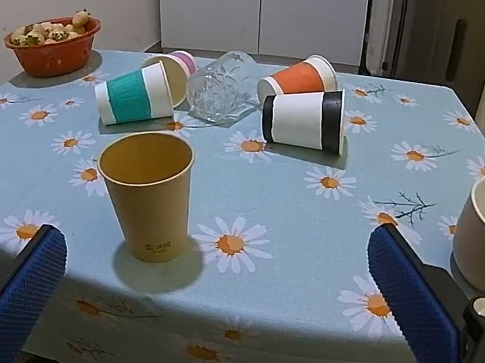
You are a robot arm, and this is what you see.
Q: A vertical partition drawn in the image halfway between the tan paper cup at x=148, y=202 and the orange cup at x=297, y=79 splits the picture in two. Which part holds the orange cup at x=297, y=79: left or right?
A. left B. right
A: B
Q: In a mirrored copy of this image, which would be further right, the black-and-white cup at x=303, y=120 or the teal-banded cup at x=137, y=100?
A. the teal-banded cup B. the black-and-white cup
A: A
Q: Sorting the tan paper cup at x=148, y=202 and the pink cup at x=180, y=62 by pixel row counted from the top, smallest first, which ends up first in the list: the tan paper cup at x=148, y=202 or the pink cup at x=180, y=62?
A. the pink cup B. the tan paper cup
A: A
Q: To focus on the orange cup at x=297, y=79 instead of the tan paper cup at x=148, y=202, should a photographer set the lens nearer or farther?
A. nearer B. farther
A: B
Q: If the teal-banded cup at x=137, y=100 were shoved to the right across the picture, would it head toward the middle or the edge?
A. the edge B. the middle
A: B
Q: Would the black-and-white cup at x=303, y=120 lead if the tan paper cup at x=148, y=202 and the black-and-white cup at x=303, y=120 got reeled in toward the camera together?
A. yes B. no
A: B
